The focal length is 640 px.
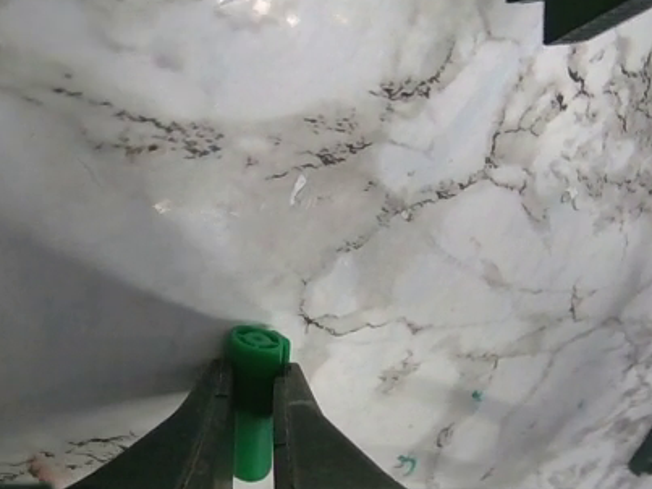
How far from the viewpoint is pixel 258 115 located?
0.117m

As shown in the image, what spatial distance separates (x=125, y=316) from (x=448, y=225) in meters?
0.088

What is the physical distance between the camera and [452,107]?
147mm

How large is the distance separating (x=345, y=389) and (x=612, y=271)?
12.5cm

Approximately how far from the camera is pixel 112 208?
109mm

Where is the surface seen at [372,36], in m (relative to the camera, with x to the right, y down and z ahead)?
(0.009, -0.039, 0.123)

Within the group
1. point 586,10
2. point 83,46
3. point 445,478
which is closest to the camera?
point 83,46

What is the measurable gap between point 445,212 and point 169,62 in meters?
0.088

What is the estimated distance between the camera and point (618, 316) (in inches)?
10.91

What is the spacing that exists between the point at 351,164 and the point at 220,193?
0.102ft

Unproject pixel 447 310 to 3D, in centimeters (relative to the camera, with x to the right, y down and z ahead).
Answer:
(3.6, 2.0, 19.3)

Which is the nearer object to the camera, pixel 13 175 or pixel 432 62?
pixel 13 175

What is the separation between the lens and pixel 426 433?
23.2cm

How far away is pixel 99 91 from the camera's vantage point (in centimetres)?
9.8

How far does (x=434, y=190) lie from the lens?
0.159 meters

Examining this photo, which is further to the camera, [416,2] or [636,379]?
[636,379]

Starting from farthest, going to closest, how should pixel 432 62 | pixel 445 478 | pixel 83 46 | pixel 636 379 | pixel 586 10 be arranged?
pixel 636 379 → pixel 445 478 → pixel 432 62 → pixel 586 10 → pixel 83 46

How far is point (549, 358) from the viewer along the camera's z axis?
260 mm

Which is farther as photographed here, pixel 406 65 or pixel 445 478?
pixel 445 478

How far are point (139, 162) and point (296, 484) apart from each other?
6.1 centimetres

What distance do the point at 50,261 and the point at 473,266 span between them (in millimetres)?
122

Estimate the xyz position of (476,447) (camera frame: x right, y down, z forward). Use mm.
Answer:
(64, 87, 268)

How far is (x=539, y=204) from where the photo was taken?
191mm
